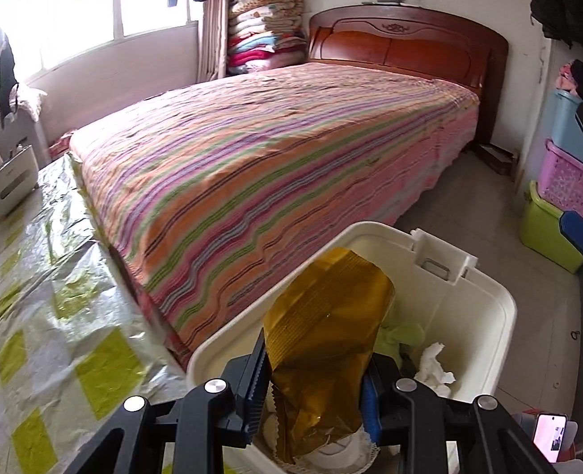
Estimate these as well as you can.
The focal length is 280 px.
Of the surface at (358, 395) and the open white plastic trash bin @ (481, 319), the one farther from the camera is the open white plastic trash bin @ (481, 319).
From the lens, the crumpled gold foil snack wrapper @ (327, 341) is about 83 mm away.
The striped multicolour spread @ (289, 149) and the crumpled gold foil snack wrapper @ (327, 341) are 378 mm apart.
